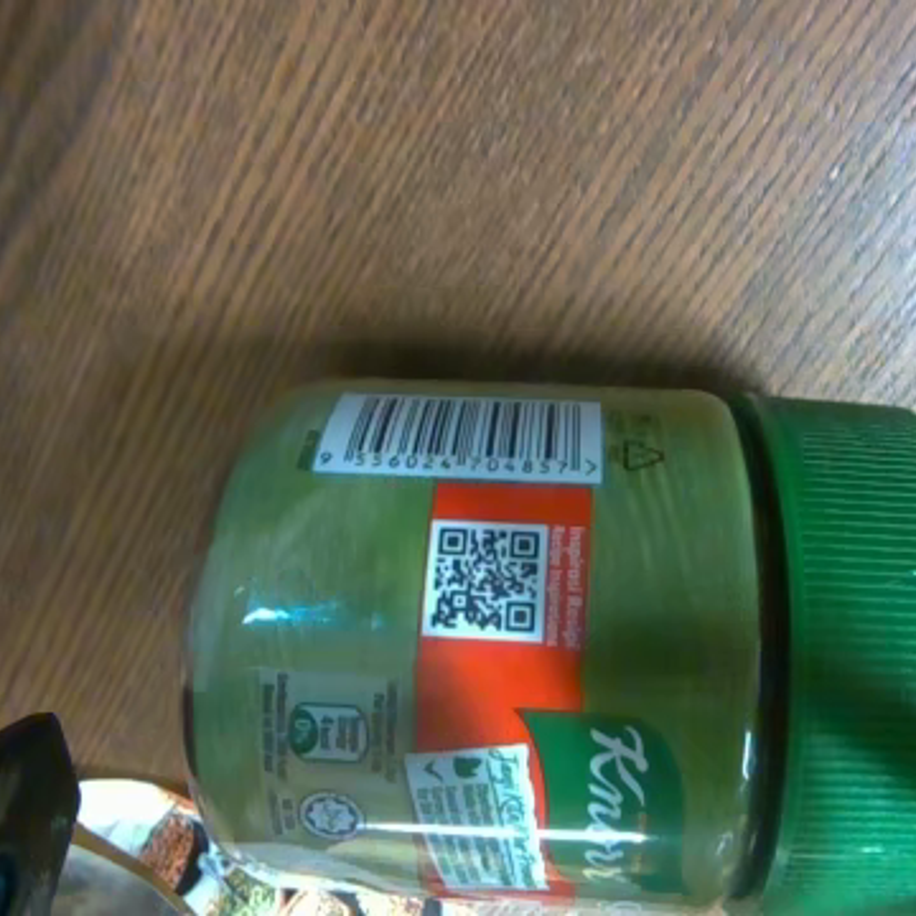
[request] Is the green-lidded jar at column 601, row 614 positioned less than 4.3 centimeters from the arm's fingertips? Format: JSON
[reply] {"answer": true}
